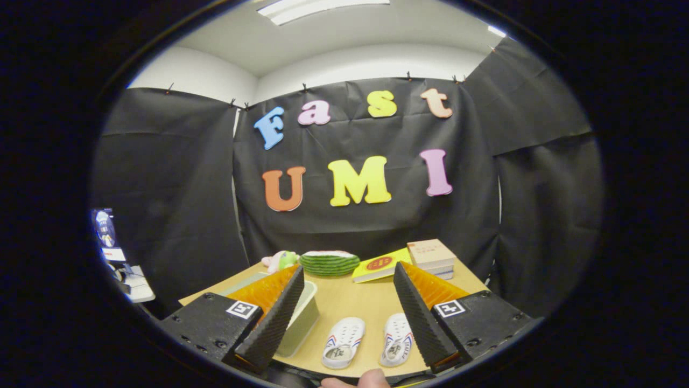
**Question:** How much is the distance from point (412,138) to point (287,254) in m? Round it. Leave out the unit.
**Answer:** 1.07

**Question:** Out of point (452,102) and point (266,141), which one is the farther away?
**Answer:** point (266,141)

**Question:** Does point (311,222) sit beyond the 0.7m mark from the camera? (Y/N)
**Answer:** Y

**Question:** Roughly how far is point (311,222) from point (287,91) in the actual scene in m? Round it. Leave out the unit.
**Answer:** 1.63

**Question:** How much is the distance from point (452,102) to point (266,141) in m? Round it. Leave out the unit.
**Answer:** 1.48

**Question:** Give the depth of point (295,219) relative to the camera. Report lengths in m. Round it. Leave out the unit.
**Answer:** 1.11

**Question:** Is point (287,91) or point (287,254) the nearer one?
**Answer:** point (287,254)

